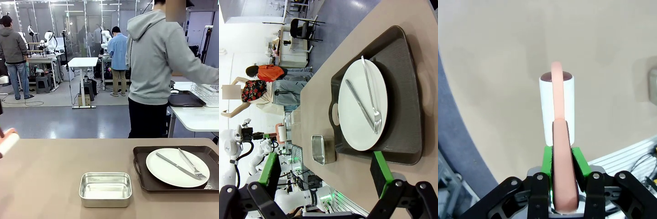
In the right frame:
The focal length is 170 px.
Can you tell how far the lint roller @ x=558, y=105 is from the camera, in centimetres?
About 17.8 centimetres.
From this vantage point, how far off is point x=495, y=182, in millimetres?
About 1512 millimetres.
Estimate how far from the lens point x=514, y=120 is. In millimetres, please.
About 417 millimetres.
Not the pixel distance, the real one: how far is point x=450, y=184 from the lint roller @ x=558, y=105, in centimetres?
About 168.7 centimetres.
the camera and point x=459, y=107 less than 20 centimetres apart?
No.
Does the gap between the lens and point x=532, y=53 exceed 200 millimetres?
Yes.
